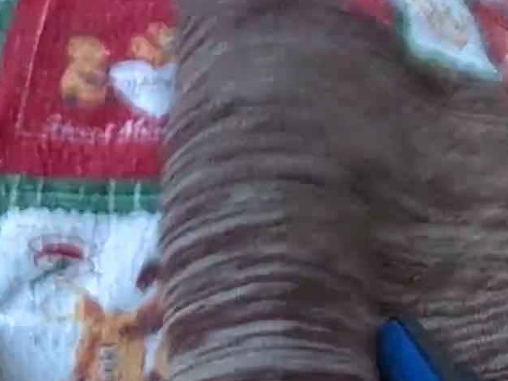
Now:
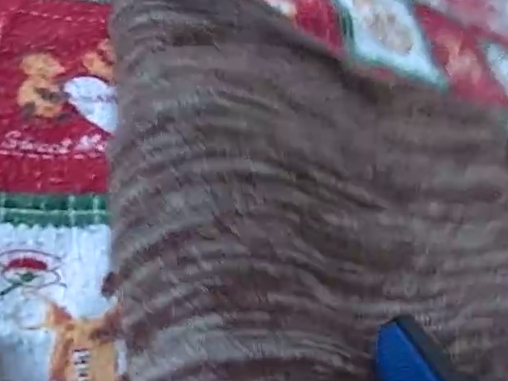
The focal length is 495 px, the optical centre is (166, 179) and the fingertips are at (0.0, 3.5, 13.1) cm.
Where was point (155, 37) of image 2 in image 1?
[230, 5]
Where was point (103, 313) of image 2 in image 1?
[136, 307]
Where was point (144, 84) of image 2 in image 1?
[216, 57]
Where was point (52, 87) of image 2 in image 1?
[97, 71]
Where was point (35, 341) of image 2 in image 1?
[61, 333]
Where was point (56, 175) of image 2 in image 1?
[97, 160]
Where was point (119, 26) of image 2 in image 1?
out of view
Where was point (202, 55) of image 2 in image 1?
[277, 28]
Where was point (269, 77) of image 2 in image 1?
[339, 60]
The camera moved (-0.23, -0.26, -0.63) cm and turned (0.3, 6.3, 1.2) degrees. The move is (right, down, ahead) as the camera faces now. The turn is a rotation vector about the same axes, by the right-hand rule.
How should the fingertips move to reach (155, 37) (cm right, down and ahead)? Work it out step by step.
In image 1: (230, 5)
Lens distortion: too large to triangulate
Depth by eye: about 14.3 cm
Right of the camera = (x - centre x) * depth / focal length = (155 - 166) * 14.3 / 495 = -0.3 cm
Down from the camera = (y - centre y) * depth / focal length = (37 - 179) * 14.3 / 495 = -4.1 cm
From the fingertips = (right, down, depth) - fingertips = (-0.3, -4.1, 14.3) - (0.0, 3.5, 13.1) = (-0.3, -7.6, 1.2) cm
Between the fingers? no
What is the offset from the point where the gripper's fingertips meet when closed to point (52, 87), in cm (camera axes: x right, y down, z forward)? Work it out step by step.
In image 1: (97, 71)
Lens distortion: too large to triangulate
Depth by eye: about 16.4 cm
Right of the camera = (x - centre x) * depth / focal length = (52 - 166) * 16.4 / 495 = -3.8 cm
Down from the camera = (y - centre y) * depth / focal length = (87 - 179) * 16.4 / 495 = -3.0 cm
From the fingertips = (right, down, depth) - fingertips = (-3.8, -3.0, 16.4) - (0.0, 3.5, 13.1) = (-3.8, -6.5, 3.3) cm
Between the fingers? no
